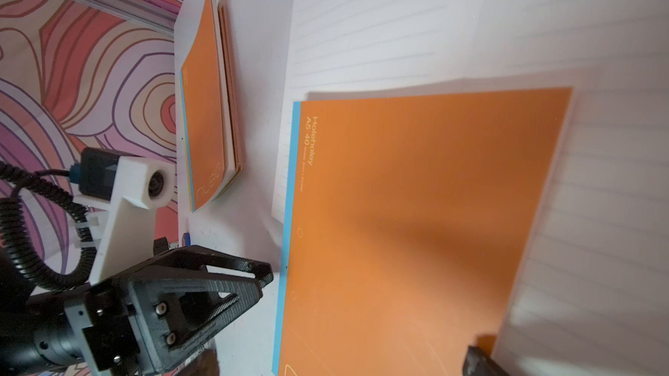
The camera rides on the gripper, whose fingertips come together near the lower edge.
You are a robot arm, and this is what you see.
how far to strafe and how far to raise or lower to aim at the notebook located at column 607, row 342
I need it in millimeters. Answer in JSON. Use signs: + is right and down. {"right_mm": 76, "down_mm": -25}
